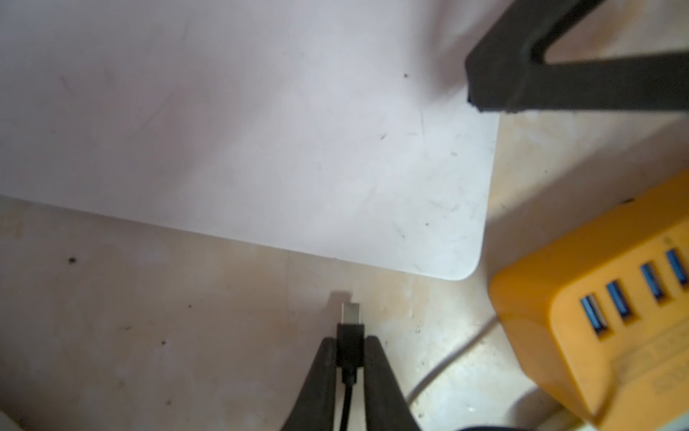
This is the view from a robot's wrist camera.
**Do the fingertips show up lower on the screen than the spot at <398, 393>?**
No

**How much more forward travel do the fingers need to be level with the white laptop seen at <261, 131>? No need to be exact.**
32 millimeters

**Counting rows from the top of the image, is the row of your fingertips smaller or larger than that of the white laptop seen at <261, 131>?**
Larger

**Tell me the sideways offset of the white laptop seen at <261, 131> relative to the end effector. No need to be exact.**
Left: 32 millimeters

